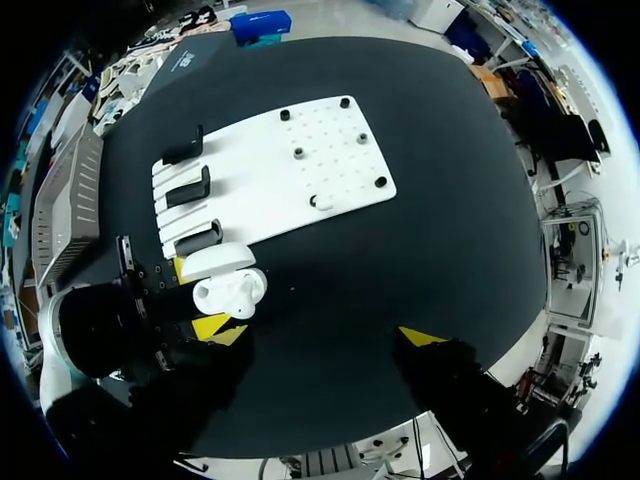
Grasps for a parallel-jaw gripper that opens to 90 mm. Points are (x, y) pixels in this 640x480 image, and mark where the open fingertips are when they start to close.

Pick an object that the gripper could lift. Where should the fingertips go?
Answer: [[192, 177], [198, 209]]

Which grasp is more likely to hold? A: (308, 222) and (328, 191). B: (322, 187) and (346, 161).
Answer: A

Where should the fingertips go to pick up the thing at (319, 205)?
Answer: [[309, 220], [327, 194]]

